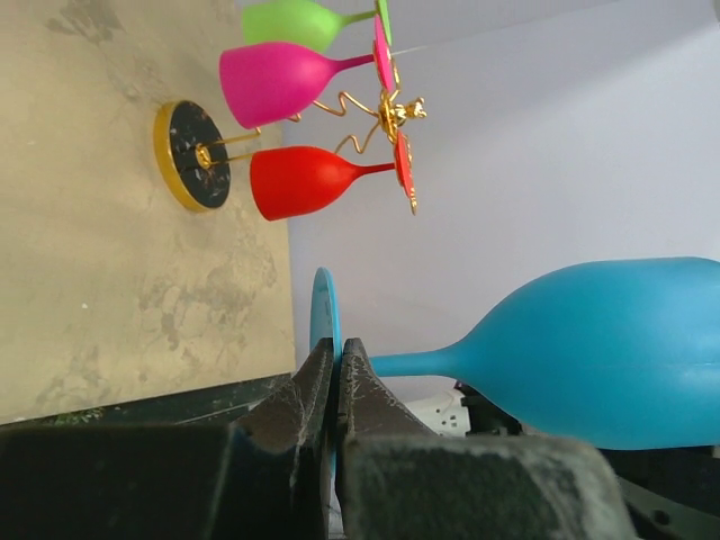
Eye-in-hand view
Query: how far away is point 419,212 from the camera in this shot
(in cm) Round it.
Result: 94 centimetres
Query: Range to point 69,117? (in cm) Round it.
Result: 43 centimetres
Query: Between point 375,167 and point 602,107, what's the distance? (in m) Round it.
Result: 0.65 metres
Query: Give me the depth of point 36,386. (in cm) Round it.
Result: 36 centimetres
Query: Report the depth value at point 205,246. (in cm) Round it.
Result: 64 centimetres
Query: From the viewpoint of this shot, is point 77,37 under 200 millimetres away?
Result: no
